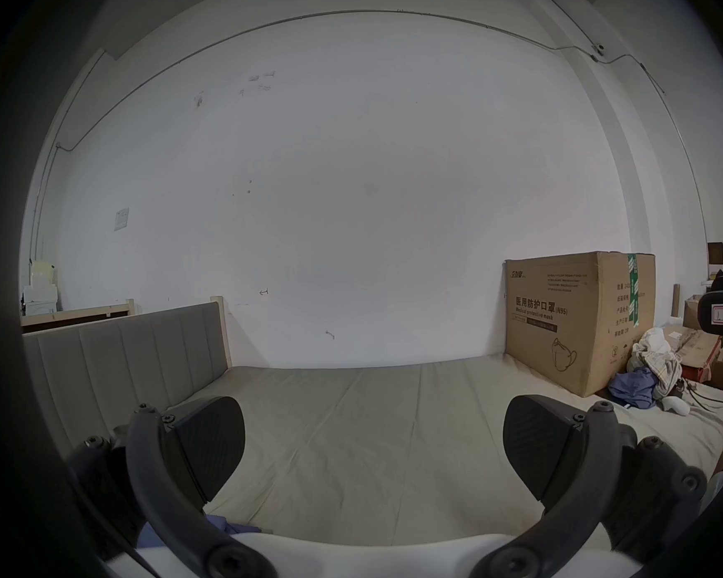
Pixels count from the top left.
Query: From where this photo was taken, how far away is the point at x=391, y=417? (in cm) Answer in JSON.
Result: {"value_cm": 66.4}
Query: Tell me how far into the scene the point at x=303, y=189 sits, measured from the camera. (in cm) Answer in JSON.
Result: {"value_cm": 111.3}
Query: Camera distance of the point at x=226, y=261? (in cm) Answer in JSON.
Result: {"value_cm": 114.6}
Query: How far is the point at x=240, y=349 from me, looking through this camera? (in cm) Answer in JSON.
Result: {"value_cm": 116.3}
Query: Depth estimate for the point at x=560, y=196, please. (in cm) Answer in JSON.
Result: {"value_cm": 104.6}
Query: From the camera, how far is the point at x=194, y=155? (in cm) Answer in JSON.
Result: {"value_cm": 112.1}
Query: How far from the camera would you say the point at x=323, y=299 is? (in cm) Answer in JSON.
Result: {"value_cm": 113.8}
